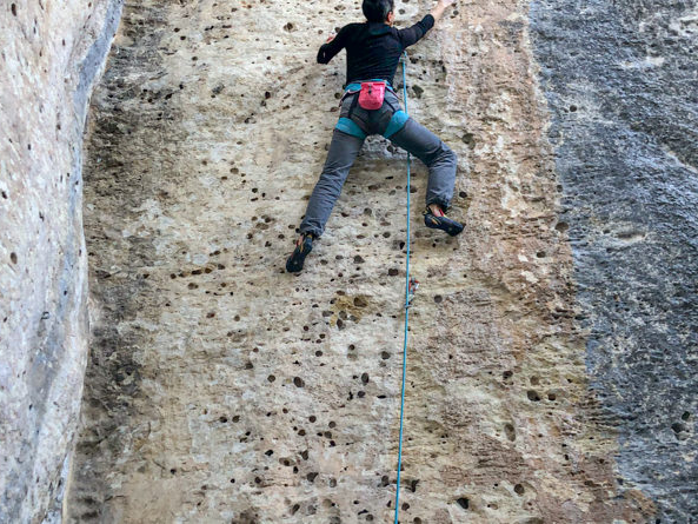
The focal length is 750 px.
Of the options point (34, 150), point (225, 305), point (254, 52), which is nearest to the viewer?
point (34, 150)

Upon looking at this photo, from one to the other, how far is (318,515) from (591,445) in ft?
3.82

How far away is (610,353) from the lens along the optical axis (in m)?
3.27

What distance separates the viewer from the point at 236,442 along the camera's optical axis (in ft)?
10.7

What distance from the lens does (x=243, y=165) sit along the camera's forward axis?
390 cm

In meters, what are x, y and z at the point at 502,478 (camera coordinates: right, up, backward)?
(0.63, -0.89, -3.12)

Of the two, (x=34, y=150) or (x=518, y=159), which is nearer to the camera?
(x=34, y=150)

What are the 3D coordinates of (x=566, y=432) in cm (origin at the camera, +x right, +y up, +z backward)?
(91, -71, -316)

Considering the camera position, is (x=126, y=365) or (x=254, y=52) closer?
(x=126, y=365)

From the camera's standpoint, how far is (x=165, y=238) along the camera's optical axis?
3.73 metres

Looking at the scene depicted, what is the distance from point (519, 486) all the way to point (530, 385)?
431 mm

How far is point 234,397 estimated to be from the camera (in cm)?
335

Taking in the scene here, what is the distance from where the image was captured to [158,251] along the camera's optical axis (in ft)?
12.1

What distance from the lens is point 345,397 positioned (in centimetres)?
332

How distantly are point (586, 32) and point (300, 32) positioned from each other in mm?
1571

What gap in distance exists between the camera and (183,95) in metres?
4.07

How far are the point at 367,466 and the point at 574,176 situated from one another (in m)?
1.73

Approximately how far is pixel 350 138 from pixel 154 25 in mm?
1494

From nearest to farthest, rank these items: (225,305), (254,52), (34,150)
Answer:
1. (34,150)
2. (225,305)
3. (254,52)

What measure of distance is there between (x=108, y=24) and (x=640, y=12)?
9.55 ft

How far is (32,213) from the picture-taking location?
292 centimetres

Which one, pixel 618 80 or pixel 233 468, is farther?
pixel 618 80

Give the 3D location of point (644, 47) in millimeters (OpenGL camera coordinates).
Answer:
(1572, 1141, -4033)
